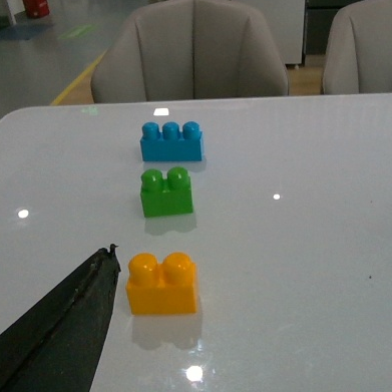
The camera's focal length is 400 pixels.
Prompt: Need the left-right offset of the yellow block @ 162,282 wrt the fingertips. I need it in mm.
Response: left 73

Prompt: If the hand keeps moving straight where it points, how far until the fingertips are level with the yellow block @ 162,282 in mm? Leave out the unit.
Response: 185

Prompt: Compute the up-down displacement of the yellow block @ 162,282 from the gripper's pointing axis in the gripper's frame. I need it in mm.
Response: down 216

